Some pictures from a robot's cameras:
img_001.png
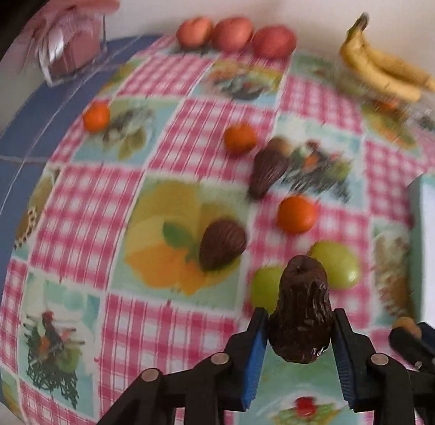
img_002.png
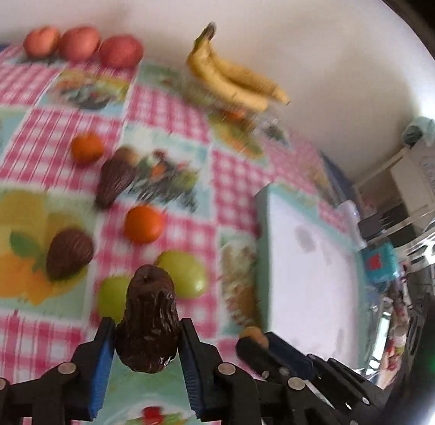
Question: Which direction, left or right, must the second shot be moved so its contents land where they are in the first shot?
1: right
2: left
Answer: 1

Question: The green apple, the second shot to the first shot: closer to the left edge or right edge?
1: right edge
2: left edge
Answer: 1

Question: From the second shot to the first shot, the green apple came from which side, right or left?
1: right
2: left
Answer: 2

